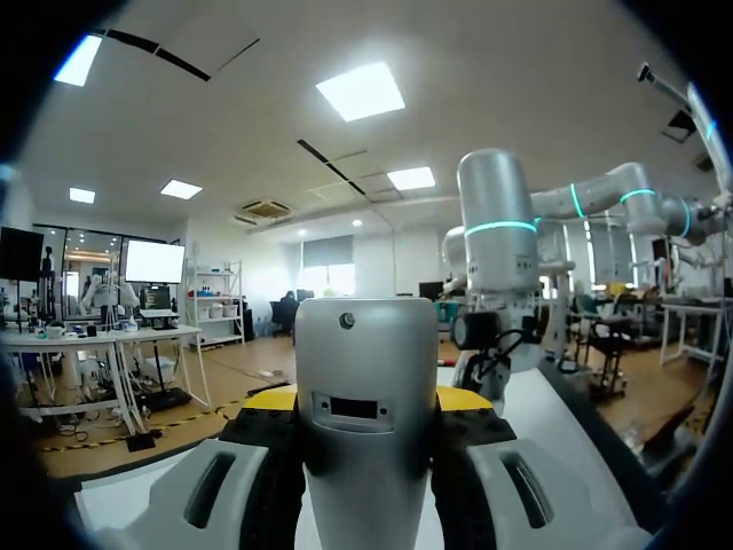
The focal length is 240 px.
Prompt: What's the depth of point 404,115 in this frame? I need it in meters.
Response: Around 1.88m.

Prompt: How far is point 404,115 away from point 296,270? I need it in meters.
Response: Around 4.74m.

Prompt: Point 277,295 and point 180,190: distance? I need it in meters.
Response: Around 3.49m.

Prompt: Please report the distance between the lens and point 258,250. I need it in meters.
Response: Around 5.22m.

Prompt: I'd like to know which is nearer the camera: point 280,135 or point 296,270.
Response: Point 280,135.

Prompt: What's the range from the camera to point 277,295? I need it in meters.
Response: Around 5.60m.

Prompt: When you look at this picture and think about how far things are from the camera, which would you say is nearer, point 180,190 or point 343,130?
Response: Point 343,130.

